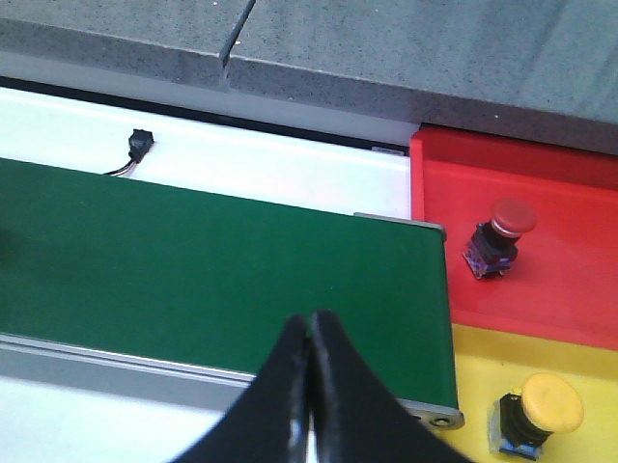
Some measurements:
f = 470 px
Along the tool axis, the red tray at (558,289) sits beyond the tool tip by 285 millimeters.
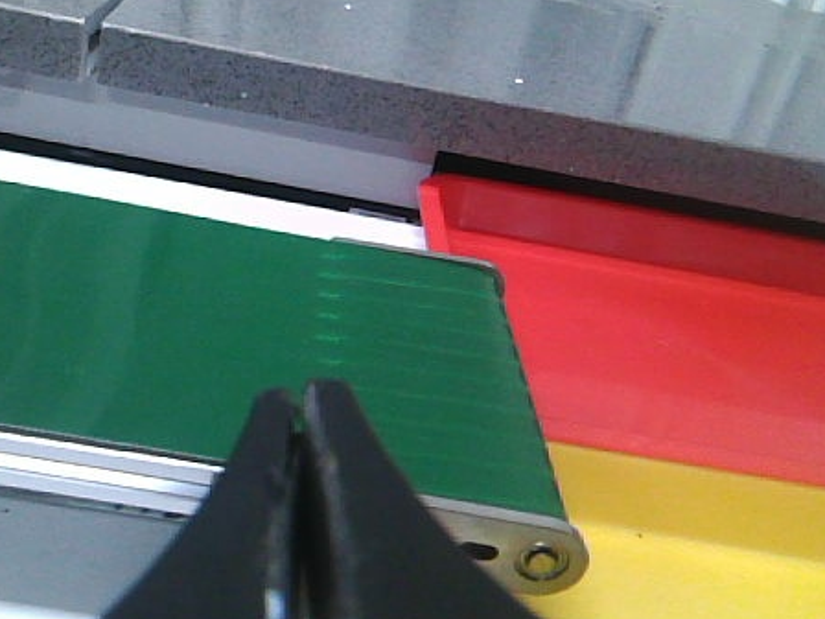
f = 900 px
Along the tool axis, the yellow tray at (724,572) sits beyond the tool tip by 174 millimeters.
